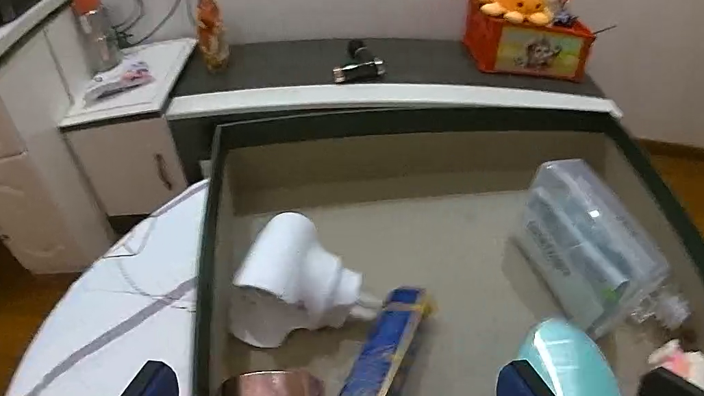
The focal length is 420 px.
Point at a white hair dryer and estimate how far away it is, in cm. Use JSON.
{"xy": [286, 276], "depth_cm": 17.8}
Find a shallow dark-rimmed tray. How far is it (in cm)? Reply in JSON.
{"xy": [205, 344], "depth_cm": 16.3}
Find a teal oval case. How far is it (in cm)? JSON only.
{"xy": [577, 372], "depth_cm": 15.3}
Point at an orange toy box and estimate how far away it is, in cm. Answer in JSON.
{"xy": [529, 36], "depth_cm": 90.8}
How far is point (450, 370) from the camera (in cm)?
19.9
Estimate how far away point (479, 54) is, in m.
1.02
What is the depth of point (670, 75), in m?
1.15
